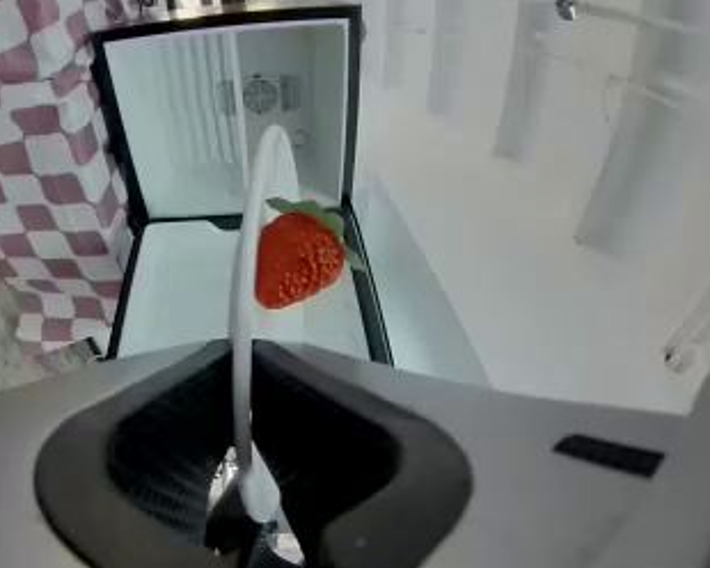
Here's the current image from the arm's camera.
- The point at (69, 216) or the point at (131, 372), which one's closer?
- the point at (131, 372)
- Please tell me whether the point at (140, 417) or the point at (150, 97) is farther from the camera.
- the point at (150, 97)
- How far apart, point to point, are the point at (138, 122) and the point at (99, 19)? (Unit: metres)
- 0.222m
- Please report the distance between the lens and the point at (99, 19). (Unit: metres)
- 0.382m
